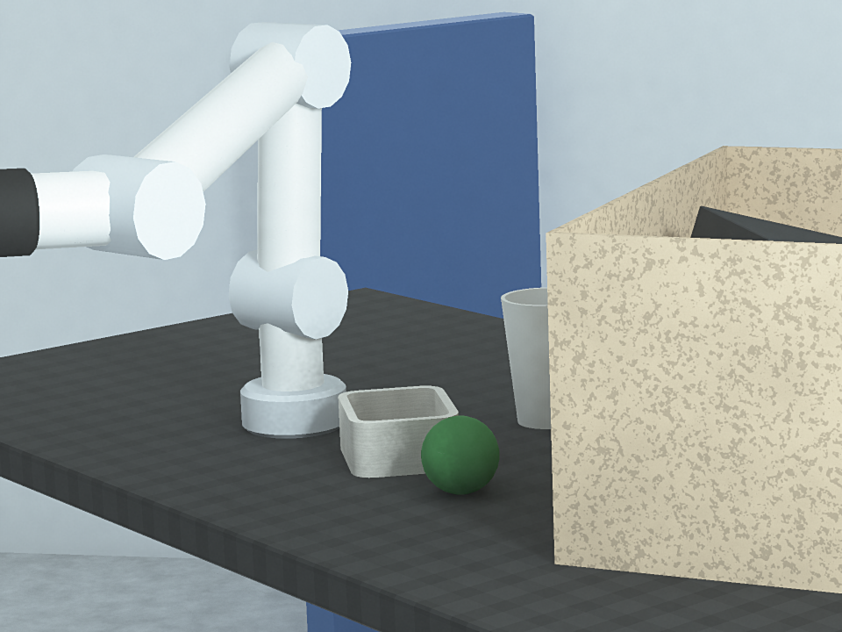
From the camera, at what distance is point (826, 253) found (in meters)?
1.444

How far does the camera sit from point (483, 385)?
2041 mm

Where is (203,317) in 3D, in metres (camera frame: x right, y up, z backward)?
(-0.397, -0.002, -4.364)

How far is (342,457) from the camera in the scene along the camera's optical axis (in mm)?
1835

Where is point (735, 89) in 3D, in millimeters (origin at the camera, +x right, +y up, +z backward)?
(536, 385, -4073)

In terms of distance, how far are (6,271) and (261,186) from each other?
2.622 metres

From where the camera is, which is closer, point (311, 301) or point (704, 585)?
point (704, 585)

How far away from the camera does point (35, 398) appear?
205.4 cm

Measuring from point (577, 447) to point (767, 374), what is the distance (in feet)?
0.455

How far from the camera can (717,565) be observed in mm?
1516

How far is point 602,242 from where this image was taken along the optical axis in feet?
4.928

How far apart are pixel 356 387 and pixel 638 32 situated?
2150 millimetres

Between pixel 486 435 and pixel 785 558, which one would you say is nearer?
pixel 785 558

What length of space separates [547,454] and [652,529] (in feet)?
0.983

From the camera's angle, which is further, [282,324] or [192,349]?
[192,349]

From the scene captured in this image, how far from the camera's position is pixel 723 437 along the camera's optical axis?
1.496 metres

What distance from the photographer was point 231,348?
2.215 metres
